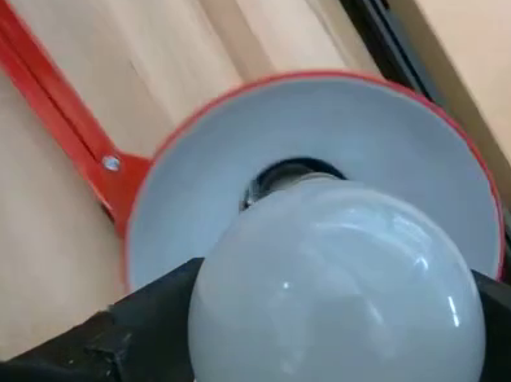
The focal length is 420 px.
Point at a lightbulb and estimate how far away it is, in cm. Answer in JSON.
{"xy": [336, 324], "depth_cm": 7.2}
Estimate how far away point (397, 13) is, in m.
0.39
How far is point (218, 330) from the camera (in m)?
0.08
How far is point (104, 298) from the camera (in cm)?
21.0
